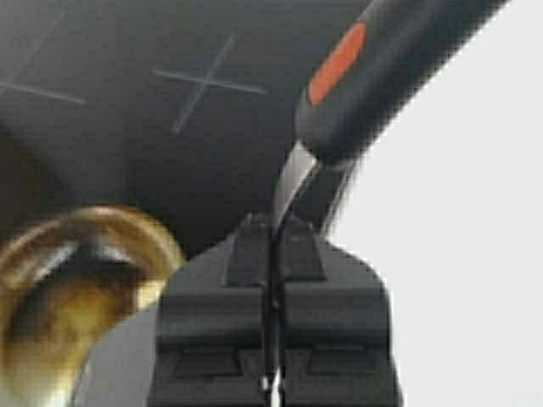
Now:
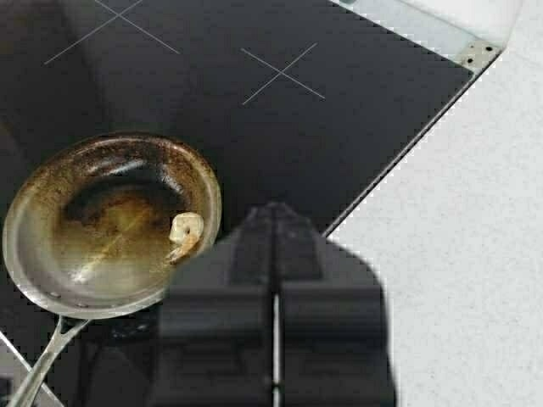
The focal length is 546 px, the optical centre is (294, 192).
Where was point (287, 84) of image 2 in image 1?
[219, 91]
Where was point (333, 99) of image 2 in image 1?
[275, 89]
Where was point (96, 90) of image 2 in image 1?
[5, 176]
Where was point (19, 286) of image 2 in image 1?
out of view
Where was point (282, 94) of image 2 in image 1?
[215, 104]
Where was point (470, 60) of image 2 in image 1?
out of view
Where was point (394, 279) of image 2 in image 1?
[420, 275]
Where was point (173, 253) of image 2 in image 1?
hidden
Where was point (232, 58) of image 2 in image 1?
[147, 85]
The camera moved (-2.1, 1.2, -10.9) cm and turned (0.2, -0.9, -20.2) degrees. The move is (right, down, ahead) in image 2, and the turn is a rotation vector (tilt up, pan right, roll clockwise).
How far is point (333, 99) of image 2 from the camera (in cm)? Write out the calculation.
In image 1: (275, 89)
Lens distortion: small
With the camera's turn undone = (275, 89) rotated by (-0.2, 0.9, 20.2) degrees = (320, 92)
Disparity in x = 320 - 333 = -13 px
Pixels from centre = 320 - 294 = 26 px
Depth = (focal length * move right - pixels from centre * move ahead) / disparity = (546 * (-2.1) - 26 * (-10.9)) / (-13) = (-1146.6 - (-283.4)) / (-13) = -863.2 / (-13) = 66.4 cm
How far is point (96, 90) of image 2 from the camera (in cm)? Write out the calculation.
In image 1: (5, 176)
Lens distortion: small
With the camera's turn undone = (5, 176) rotated by (-0.2, 0.9, 20.2) degrees = (39, 81)
Disparity in x = 39 - 96 = -57 px
Pixels from centre = 39 - 294 = -255 px
Depth = (focal length * move right - pixels from centre * move ahead) / disparity = (546 * (-2.1) - (-255) * (-10.9)) / (-57) = (-1146.6 - 2779.5) / (-57) = -3926.1 / (-57) = 68.9 cm
